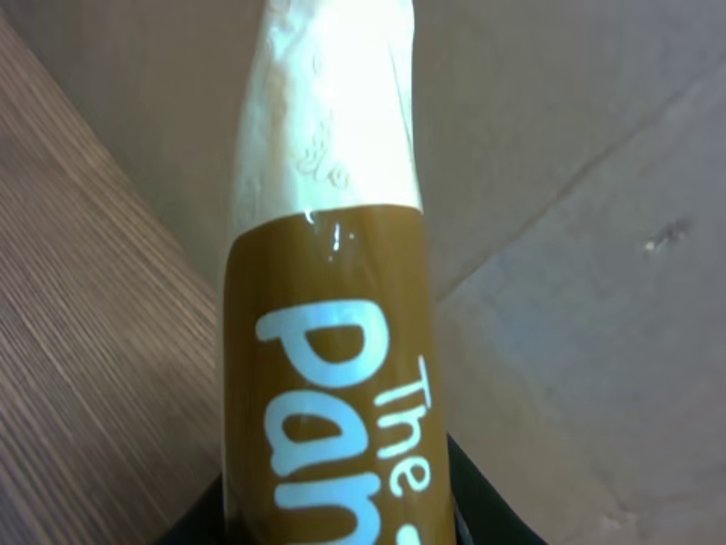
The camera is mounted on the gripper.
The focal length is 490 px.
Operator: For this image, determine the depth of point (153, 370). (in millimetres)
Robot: ~267 mm.
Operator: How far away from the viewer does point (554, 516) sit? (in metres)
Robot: ~0.271 m.
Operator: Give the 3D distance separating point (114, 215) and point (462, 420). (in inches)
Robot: ~10.2 in.
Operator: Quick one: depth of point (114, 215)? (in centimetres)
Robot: ~32.7 cm.
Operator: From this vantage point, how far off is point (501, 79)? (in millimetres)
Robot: ~244 mm.
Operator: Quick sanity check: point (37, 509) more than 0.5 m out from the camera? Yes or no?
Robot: No.
